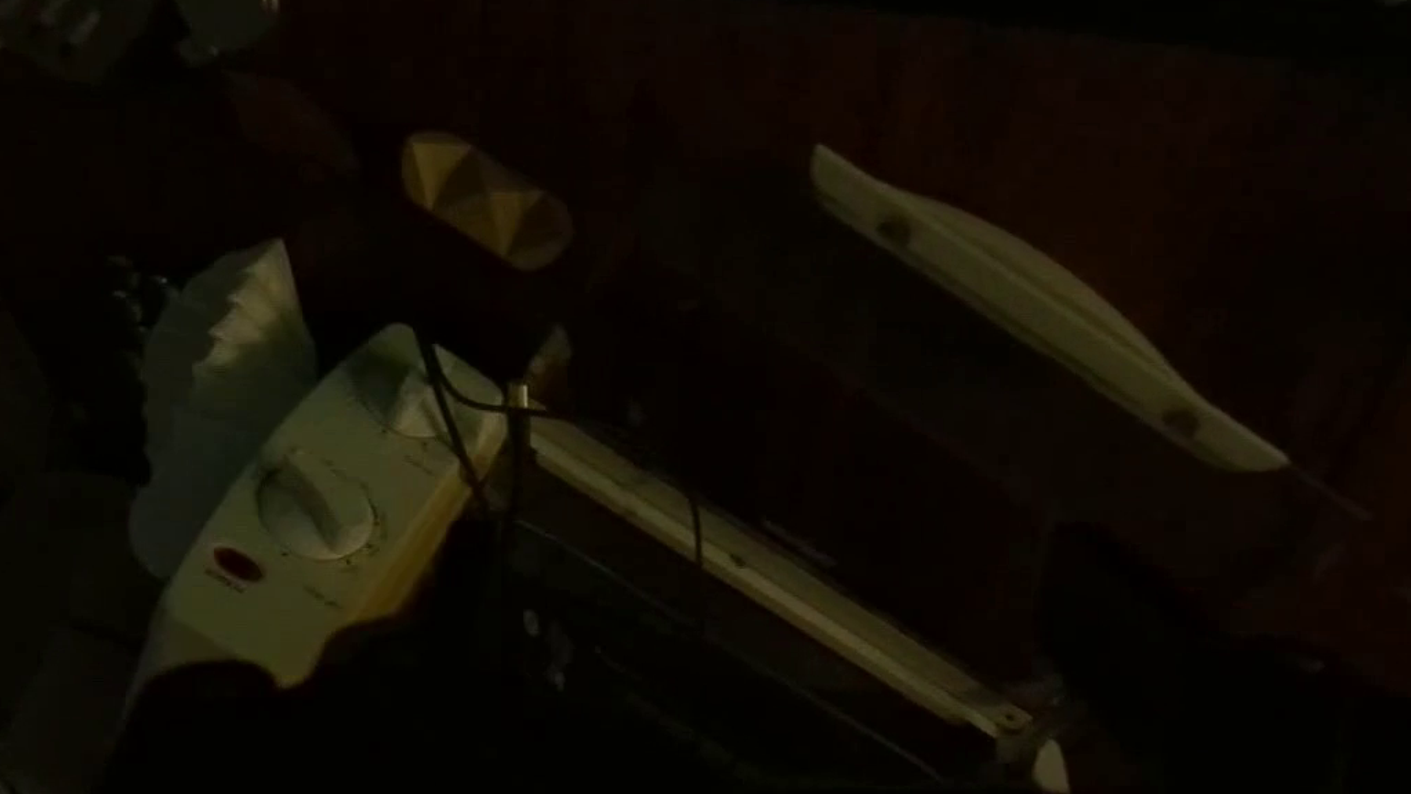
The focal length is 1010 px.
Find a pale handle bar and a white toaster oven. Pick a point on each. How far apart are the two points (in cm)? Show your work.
Pale handle bar: pixel (1043, 311), depth ≈ 34.1 cm
White toaster oven: pixel (300, 540), depth ≈ 34.1 cm
Difference across the image ≈ 26.1 cm
Depth difference = 34.1 − 34.1 = 0.0 cm
Straight-line distance = √(difference across the image² + depth difference²) = √(26.1² + 0.0²) = 26.1 cm
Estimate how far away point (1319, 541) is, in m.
0.398
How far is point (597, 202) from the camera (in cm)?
40.9
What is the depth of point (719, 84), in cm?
36.8
